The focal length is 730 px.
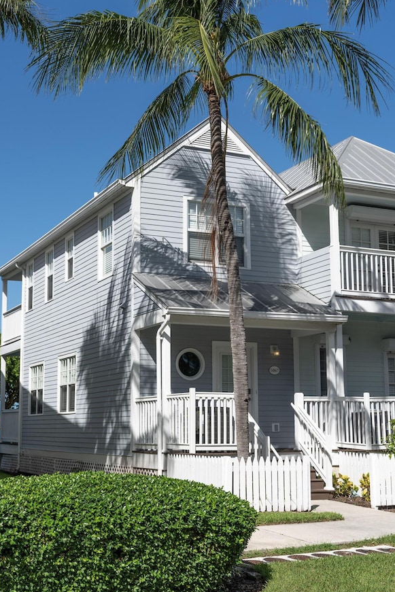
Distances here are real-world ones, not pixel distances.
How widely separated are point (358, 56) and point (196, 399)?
281 inches

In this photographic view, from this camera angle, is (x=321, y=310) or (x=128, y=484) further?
(x=321, y=310)

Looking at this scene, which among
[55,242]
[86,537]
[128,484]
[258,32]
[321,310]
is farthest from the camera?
[55,242]

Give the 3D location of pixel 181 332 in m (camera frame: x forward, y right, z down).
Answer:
(16.26, -0.35, 0.81)

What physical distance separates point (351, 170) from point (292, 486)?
8.21 m

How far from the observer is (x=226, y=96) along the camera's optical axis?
1290cm

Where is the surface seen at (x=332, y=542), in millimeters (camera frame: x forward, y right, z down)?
(9200, 1693, 3088)

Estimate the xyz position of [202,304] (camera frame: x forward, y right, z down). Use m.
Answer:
(14.75, 0.11, 0.16)

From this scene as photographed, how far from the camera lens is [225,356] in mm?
16758

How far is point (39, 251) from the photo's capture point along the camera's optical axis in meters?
23.4

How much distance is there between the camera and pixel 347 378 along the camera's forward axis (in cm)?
1803

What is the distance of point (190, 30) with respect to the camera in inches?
478

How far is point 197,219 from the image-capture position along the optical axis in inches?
673

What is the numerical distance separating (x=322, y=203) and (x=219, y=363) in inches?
191

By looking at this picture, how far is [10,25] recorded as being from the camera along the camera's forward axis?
13859mm

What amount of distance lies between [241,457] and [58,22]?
25.7 ft

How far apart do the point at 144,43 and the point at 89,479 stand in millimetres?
8094

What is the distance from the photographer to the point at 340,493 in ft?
46.4

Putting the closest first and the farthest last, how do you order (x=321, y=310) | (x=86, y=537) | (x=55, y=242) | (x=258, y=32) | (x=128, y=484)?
(x=86, y=537), (x=128, y=484), (x=258, y=32), (x=321, y=310), (x=55, y=242)

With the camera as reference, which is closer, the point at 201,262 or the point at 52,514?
the point at 52,514

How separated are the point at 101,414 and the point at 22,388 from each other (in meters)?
7.75

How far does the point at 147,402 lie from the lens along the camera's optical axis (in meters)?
15.2

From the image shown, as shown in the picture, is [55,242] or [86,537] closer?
[86,537]
